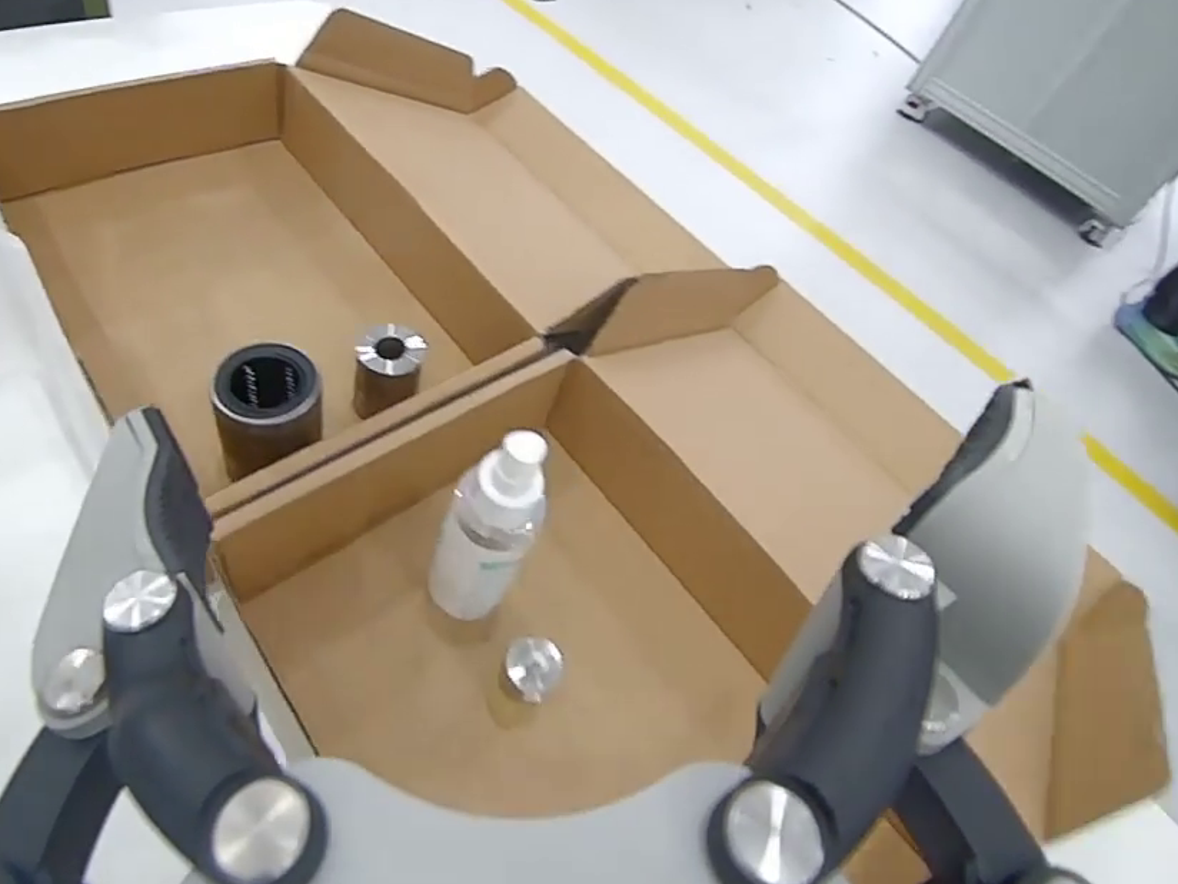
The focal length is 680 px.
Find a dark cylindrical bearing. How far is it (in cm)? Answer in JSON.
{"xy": [269, 389], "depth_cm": 34.7}
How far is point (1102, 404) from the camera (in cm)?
160.7
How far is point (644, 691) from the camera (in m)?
0.346
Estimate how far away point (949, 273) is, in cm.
181.5
